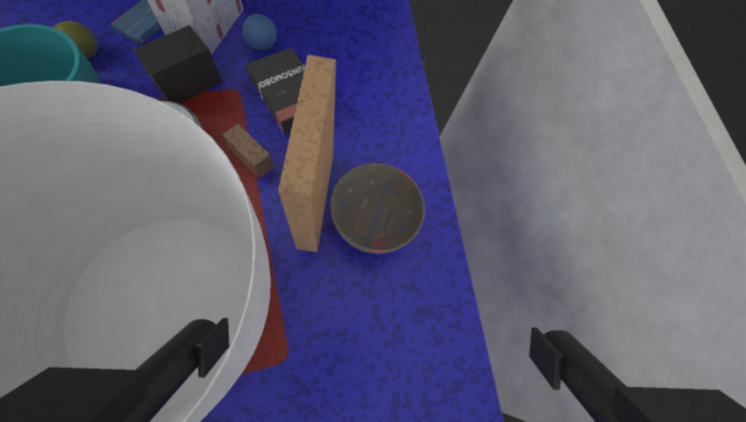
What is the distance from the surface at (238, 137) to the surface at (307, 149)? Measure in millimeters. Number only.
179
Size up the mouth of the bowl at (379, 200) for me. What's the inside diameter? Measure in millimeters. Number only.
97
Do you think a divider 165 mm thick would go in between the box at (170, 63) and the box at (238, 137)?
No.
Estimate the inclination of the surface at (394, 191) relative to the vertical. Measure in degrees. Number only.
38
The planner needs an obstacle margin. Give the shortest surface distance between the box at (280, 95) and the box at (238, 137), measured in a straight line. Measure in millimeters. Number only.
39
